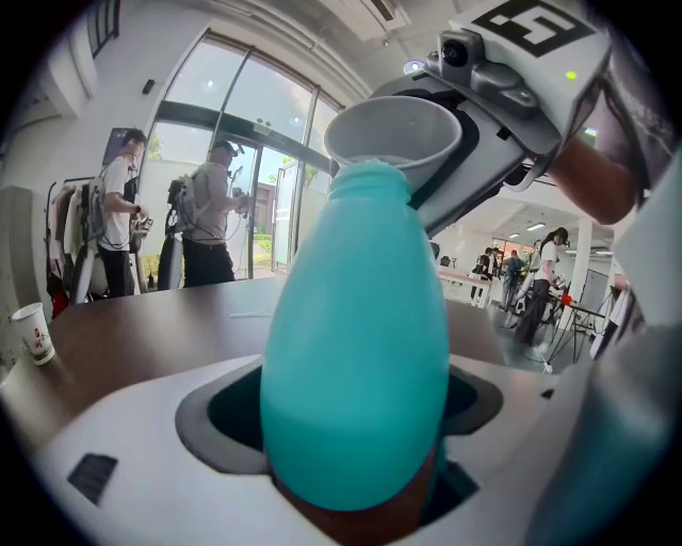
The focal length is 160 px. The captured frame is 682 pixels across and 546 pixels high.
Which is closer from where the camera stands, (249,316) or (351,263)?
(351,263)

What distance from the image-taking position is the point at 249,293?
0.444 m

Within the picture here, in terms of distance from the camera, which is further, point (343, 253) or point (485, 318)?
point (485, 318)

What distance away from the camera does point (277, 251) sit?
117.60 inches

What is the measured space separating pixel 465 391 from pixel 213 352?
310mm

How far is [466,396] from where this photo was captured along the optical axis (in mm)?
77

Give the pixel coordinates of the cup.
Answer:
(394, 132)

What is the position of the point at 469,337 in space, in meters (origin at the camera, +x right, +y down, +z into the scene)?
(0.301, 0.153, 0.313)

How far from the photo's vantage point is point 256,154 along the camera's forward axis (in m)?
1.972

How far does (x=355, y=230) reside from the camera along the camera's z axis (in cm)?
10.6

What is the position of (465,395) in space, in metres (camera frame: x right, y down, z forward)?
(0.082, 0.082, 0.077)

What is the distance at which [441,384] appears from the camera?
0.079 metres

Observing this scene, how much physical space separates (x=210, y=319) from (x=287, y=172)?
3.210m

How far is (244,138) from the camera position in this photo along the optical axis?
173.3cm

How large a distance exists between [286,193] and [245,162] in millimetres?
924

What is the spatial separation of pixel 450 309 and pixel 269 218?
296.9 cm

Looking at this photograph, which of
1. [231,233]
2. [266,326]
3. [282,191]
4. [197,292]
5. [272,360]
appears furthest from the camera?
[282,191]

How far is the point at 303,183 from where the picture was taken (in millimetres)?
2736
